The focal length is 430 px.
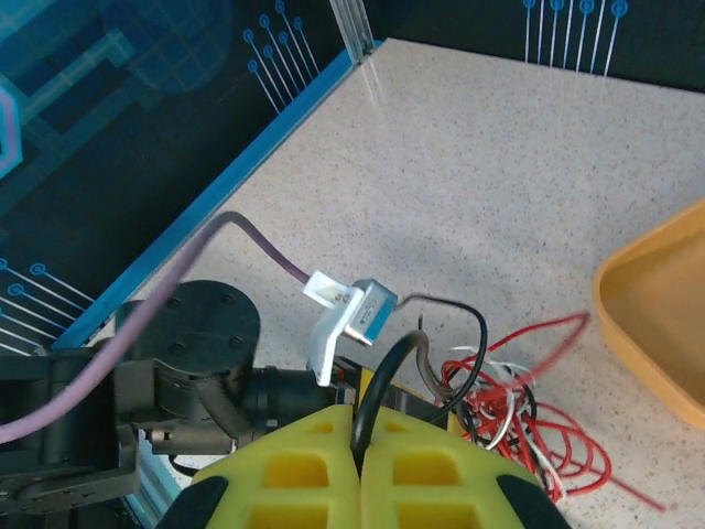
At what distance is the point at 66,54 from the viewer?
1.623 feet

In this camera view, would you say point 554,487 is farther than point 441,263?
No

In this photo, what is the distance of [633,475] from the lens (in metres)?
0.334

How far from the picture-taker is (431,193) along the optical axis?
0.544 metres

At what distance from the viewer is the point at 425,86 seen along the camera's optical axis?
2.151ft

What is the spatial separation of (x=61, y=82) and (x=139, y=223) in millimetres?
211

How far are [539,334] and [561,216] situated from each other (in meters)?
0.142

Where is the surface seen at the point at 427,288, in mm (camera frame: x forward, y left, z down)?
(475, -81, 21)

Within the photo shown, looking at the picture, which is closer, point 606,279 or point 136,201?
point 606,279

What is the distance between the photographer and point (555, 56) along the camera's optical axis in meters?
0.583

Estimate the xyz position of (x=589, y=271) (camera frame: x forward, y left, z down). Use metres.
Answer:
(0.429, -0.236, 0.003)

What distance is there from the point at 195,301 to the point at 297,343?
0.278 metres

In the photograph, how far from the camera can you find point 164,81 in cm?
58.7

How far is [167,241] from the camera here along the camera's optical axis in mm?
667

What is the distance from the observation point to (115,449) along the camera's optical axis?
228 mm

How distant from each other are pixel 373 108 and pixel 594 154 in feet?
1.054

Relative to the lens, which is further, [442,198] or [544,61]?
[544,61]
